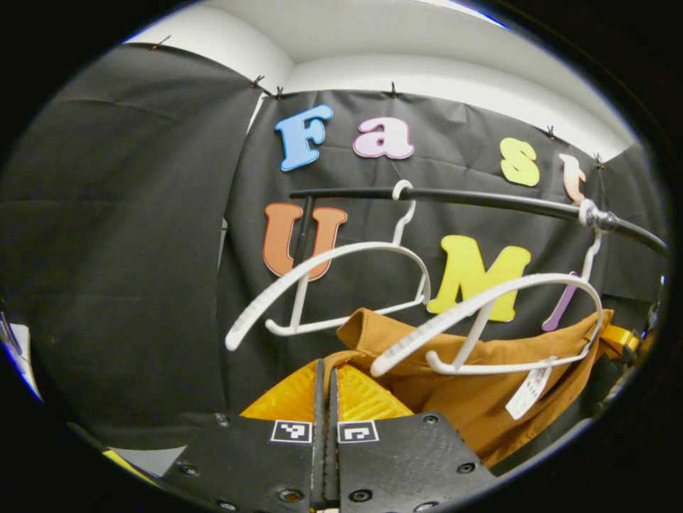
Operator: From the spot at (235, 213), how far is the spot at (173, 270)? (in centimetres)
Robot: 34.2
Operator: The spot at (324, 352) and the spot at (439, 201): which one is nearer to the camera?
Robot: spot at (439, 201)
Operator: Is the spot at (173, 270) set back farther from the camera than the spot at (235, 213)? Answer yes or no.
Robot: no
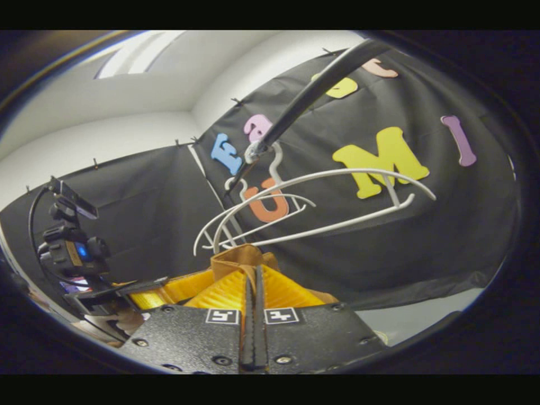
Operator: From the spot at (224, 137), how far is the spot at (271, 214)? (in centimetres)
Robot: 61.6
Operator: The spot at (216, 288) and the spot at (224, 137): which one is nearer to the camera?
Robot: spot at (216, 288)
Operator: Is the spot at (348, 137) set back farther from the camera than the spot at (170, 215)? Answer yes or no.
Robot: no
